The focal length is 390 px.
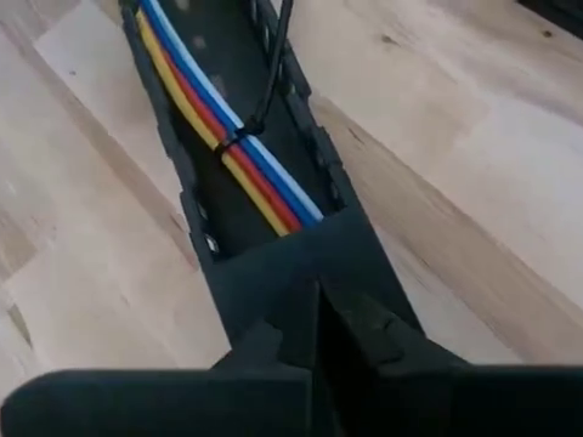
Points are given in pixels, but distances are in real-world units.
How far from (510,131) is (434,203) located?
0.044m

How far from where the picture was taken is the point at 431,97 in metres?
0.174

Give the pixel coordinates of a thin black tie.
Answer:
(255, 125)

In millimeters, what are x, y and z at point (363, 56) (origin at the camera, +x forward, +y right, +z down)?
(185, 34, -76)

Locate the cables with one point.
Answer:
(226, 121)

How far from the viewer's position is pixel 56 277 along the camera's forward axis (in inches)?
7.03

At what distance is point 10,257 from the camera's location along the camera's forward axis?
0.186 m

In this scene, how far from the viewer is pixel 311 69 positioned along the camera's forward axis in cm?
18.7

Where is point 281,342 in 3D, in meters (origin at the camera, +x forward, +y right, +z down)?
(0.064, -0.002, 0.020)

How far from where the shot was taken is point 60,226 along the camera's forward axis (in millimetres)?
186

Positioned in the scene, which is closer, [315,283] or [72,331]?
[315,283]

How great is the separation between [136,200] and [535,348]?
6.83 inches

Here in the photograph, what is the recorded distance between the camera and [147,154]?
0.189 meters

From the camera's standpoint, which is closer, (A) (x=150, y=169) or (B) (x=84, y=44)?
(A) (x=150, y=169)

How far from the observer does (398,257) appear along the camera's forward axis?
15.6 cm

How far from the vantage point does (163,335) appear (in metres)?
0.163

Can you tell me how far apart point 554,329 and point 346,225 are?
9.0 cm

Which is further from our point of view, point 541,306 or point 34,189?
point 34,189

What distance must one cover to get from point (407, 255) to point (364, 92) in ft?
0.251
